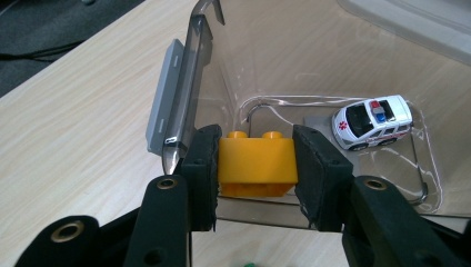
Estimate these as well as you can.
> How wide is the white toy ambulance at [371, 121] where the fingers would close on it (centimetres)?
4.6 cm.
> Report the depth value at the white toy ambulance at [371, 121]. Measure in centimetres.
21.3 cm.
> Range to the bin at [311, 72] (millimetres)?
289 mm.
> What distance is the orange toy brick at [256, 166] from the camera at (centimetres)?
9.6 cm.
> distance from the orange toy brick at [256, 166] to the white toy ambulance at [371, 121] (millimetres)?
165 mm.
